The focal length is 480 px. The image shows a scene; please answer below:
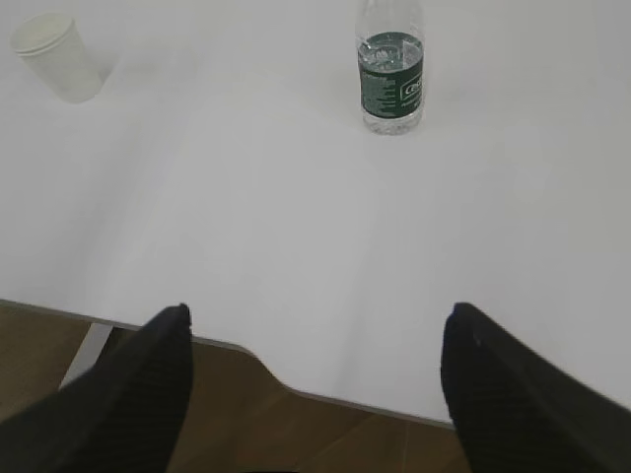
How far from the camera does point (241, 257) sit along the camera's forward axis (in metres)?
0.422

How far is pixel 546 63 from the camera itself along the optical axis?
0.514 meters

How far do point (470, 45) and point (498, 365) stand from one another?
1.731 ft

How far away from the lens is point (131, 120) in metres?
0.545

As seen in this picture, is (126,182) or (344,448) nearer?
(126,182)

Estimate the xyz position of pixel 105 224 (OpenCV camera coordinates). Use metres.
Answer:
(-0.203, 0.005, 0.465)

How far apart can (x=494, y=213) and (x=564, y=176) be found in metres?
0.074

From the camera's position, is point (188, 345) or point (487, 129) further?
point (487, 129)

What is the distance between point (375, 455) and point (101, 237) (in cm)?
86.9

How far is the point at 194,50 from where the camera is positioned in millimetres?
605

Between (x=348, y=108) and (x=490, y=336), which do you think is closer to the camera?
(x=490, y=336)

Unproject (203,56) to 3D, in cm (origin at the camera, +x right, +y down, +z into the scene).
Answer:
(-14.0, -19.9, 59.6)

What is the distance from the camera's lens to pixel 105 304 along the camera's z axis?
414mm

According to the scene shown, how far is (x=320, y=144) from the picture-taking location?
491 mm

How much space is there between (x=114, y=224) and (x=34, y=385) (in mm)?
980

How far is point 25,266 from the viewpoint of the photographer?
0.449 meters

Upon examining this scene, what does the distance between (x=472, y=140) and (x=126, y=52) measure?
1.449ft

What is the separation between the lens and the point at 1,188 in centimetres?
51.1

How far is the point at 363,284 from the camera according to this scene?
39.2 centimetres

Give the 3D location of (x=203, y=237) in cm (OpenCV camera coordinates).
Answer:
(-10.4, 1.8, 43.9)

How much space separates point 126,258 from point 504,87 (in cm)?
40.9

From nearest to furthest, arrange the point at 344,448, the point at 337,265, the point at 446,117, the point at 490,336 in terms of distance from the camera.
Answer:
the point at 490,336 < the point at 337,265 < the point at 446,117 < the point at 344,448

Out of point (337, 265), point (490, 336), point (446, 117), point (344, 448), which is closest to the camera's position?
point (490, 336)
